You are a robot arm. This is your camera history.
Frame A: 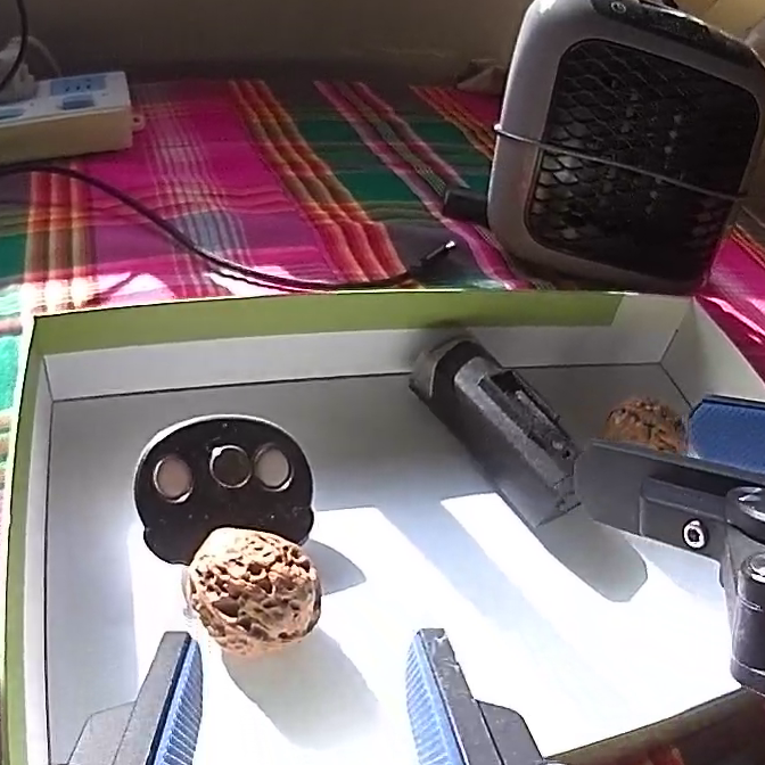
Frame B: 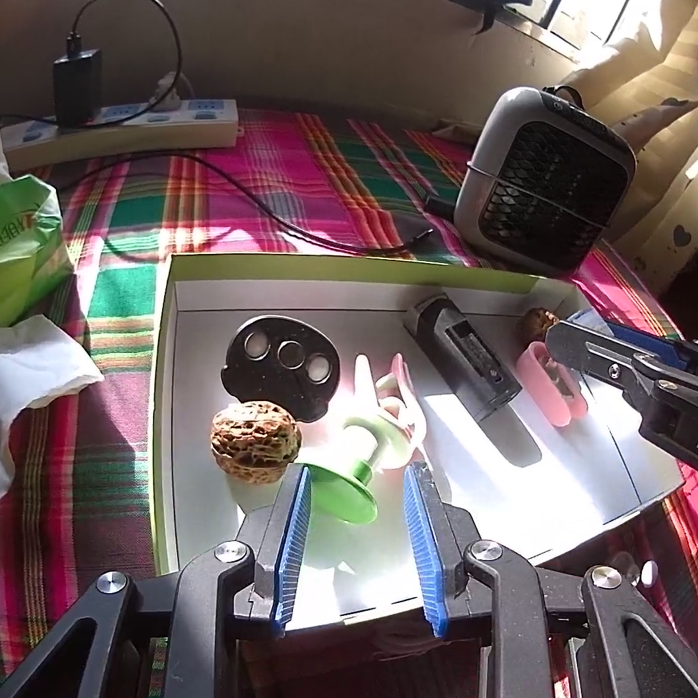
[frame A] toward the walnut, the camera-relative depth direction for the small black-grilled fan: closer
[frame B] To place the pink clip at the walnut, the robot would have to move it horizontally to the left in the image.
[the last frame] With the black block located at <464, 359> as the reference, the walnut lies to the left in the picture.
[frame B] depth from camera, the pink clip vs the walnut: farther
